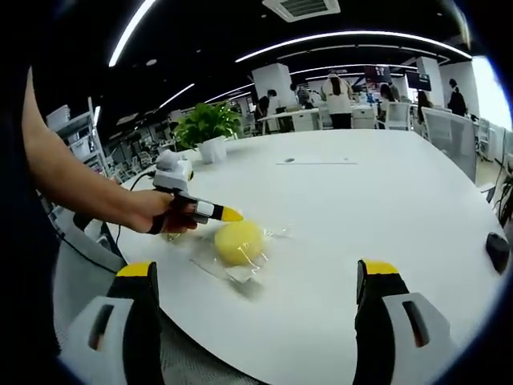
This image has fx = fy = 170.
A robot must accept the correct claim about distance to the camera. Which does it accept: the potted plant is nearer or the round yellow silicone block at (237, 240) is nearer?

the round yellow silicone block is nearer

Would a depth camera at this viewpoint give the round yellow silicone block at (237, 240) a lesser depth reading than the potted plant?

yes

